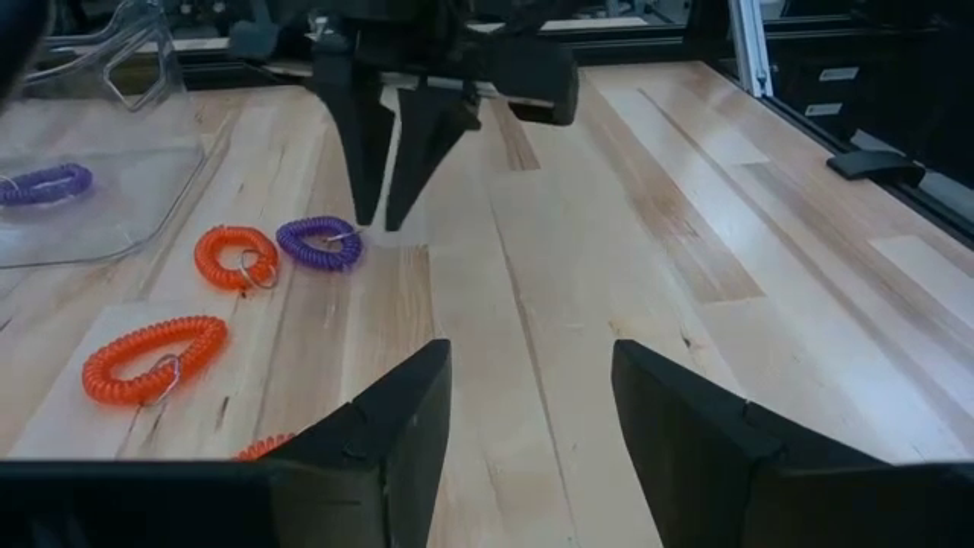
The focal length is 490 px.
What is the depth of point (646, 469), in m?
0.09
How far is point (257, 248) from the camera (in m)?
0.29
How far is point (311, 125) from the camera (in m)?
0.43
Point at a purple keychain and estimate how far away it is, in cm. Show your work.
Pixel: (329, 227)
Opposite edges: (279, 243), (361, 243)
Span in pixels = 361 - 279 = 82 px
Real span ≈ 4.8 cm
Depth = focal length · real span / span in pixels = 490 · 4.8 / 82 = 28.7 cm
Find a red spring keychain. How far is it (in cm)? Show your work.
Pixel: (259, 274)
Opposite edges: (195, 256), (277, 260)
Span in pixels = √((277 - 195)² + (260 - 256)²) = 82 px
Real span ≈ 4.8 cm
Depth = focal length · real span / span in pixels = 490 · 4.8 / 82 = 28.7 cm
